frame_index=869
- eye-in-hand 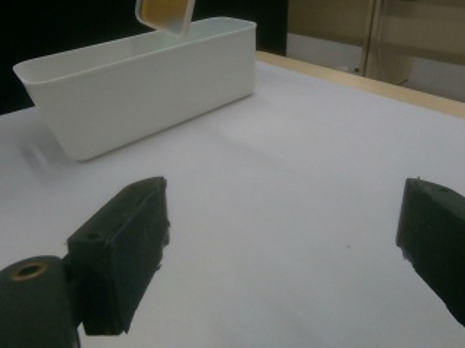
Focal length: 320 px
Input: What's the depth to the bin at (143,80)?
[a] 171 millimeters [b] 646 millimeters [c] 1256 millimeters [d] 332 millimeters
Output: d
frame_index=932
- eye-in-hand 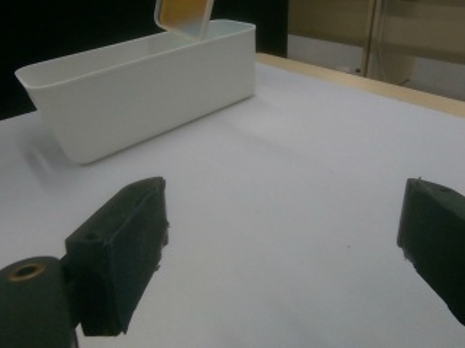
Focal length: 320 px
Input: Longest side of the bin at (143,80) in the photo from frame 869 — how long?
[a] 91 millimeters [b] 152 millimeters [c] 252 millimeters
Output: c
